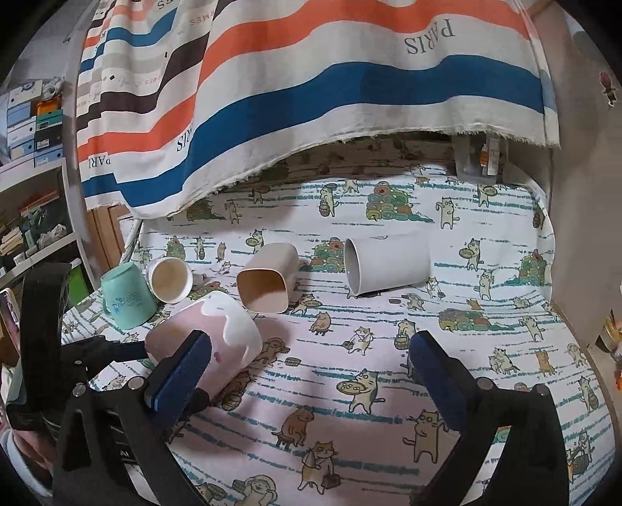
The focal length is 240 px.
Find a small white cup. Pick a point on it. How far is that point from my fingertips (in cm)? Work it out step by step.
Where the fingertips would meet: at (313, 328), depth ≈ 12.9 cm
Small white cup: at (383, 262), depth ≈ 29.3 cm
Forward = object depth − fingertip depth = 29.3 − 12.9 = 16.4 cm
Right of the fingertips ≈ 9.0 cm
Down from the fingertips ≈ -3.7 cm
Straight-line distance = √(forward² + right² + down²) = √(16.4² + 9.0² + (-3.7)²) = 19.1 cm
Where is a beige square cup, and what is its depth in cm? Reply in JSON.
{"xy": [266, 280], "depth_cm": 36.5}
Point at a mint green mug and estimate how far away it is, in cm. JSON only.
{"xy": [128, 303], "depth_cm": 28.5}
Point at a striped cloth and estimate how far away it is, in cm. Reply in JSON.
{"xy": [422, 72], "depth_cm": 25.7}
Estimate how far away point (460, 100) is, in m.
0.21
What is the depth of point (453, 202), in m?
0.32
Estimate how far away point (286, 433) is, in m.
0.16
